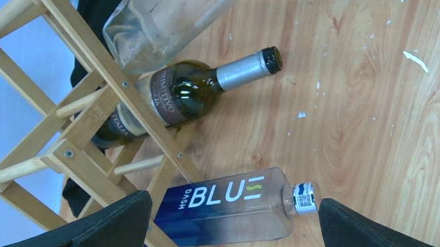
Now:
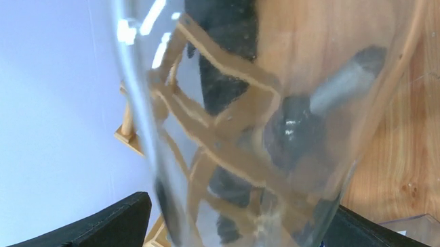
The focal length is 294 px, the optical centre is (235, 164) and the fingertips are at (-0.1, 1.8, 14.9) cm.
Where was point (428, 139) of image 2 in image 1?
[276, 124]
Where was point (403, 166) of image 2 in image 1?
[257, 141]
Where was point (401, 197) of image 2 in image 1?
[250, 163]
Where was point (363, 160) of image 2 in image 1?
[227, 134]
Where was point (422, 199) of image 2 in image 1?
[265, 165]
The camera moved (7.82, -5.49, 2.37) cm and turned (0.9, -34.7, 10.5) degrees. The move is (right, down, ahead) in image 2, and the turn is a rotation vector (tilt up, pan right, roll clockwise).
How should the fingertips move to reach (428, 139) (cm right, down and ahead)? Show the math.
Match in image 1: (276, 124)
Lens distortion: small
Corrected for the turn = (276, 124) rotated by (-0.9, 34.7, -10.5) degrees = (492, 87)
Shift in x = 492 - 428 = 64 px
Pixels from centre = 492 - 235 = 257 px
Depth = (focal length * move right - pixels from centre * move ahead) / shift = (294 * 7.82 - 257 * 2.37) / 64 = (2299.08 - 609.09) / 64 = 1689.99 / 64 = 26.4 cm
Right of the camera: about 17.5 cm
Down from the camera: about -2.3 cm
From the fingertips = (right, down, depth) - fingertips = (17.5, -2.3, 26.4) - (-0.1, 1.8, 14.9) = (17.6, -4.1, 11.5) cm
Is that point where the fingertips would close? no
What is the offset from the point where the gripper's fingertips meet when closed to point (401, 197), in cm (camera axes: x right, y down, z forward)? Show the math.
Match in image 1: (250, 163)
Lens distortion: small
Corrected for the turn = (250, 163) rotated by (-0.9, 34.7, -10.5) degrees = (460, 145)
Shift in x = 460 - 401 = 59 px
Pixels from centre = 460 - 235 = 225 px
Depth = (focal length * move right - pixels from centre * move ahead) / shift = (294 * 7.82 - 225 * 2.37) / 59 = (2299.08 - 533.25) / 59 = 1765.83 / 59 = 29.9 cm
Right of the camera: about 17.0 cm
Down from the camera: about 3.4 cm
From the fingertips = (right, down, depth) - fingertips = (17.0, 3.4, 29.9) - (-0.1, 1.8, 14.9) = (17.1, 1.6, 15.0) cm
Is that point where the fingertips would close? no
